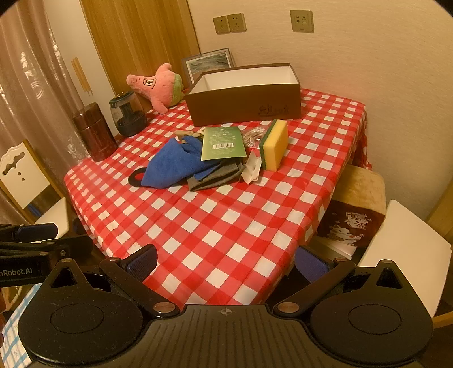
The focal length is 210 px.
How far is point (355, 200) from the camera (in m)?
0.59
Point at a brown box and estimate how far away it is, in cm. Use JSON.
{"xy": [266, 91], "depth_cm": 52.8}
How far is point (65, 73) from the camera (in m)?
0.96
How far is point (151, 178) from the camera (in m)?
0.48
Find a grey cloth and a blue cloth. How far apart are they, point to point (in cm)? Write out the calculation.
Grey cloth: pixel (230, 171), depth ≈ 43.3 cm
Blue cloth: pixel (177, 161), depth ≈ 45.2 cm
Gap in the image plane ≈ 11.9 cm
Depth gap = 45.2 − 43.3 = 1.9 cm
Total distance = √(gap in the image plane² + depth gap²) = √(11.9² + 1.9²) = 12.1 cm
